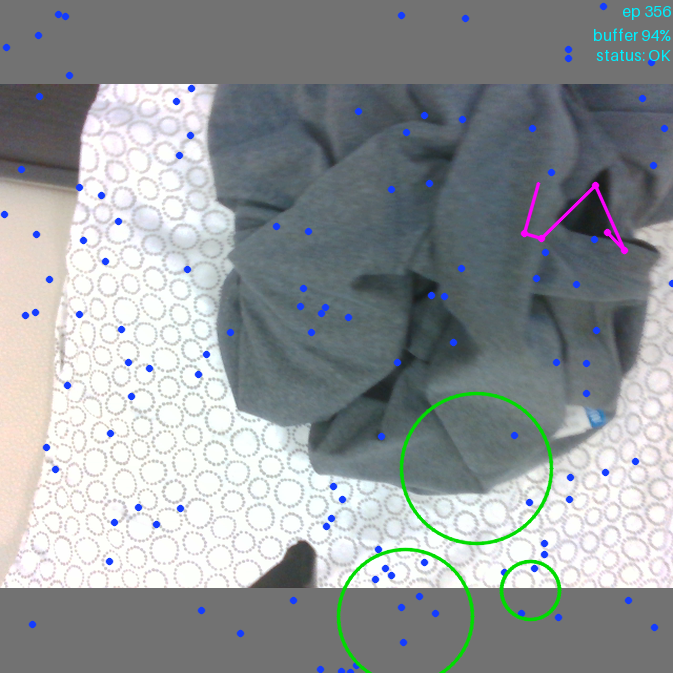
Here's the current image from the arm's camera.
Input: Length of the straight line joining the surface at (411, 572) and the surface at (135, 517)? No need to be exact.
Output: 17 cm
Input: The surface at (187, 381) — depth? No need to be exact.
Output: 38 cm
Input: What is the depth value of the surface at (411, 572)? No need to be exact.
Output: 39 cm
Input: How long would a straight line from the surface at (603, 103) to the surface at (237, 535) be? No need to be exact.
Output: 32 cm
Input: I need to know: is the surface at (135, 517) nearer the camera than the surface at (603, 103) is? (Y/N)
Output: N
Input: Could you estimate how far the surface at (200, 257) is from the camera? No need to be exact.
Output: 37 cm
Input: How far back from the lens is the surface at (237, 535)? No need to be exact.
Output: 39 cm
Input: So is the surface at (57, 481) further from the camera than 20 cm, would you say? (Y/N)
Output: Y
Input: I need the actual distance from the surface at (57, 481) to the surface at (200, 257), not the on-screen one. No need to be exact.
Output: 16 cm
